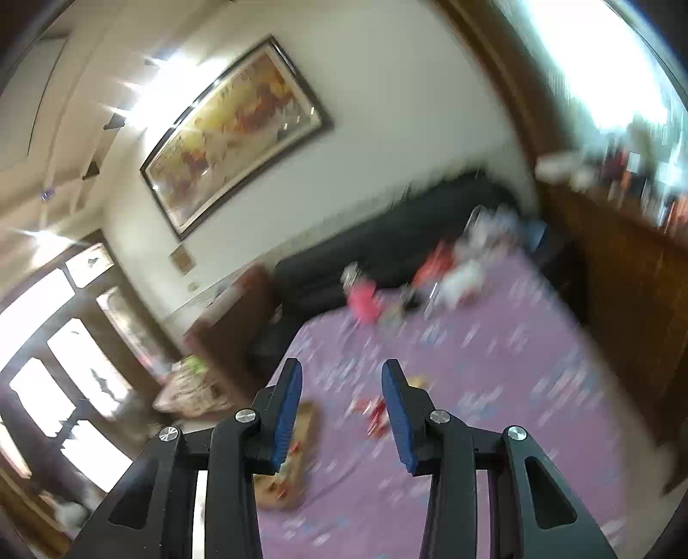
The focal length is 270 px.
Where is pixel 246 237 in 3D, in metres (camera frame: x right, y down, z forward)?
(-0.812, -0.519, 2.164)

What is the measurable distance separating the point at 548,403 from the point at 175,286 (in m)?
3.311

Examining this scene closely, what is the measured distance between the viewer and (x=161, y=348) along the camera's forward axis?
290.0 cm

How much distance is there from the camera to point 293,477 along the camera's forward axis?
1.547 feet

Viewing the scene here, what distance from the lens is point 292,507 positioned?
40.5 cm

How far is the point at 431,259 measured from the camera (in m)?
1.352

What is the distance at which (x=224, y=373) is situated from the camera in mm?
1570

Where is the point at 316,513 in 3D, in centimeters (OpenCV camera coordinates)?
(-4.4, 41.1, 37.5)

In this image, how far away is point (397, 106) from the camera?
1.408 meters

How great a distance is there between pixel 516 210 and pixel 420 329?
119.0 cm

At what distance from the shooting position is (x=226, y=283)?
2477mm

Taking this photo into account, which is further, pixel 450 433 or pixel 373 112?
pixel 373 112

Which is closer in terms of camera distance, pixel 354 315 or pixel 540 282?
pixel 540 282

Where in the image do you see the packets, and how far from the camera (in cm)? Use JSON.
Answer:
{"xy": [371, 413], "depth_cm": 54.8}

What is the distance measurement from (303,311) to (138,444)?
104.01 inches

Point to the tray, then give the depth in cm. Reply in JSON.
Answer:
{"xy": [297, 456], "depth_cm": 52.8}

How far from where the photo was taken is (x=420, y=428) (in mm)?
73

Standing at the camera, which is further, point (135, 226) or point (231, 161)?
point (135, 226)

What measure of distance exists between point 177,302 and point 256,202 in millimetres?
1766
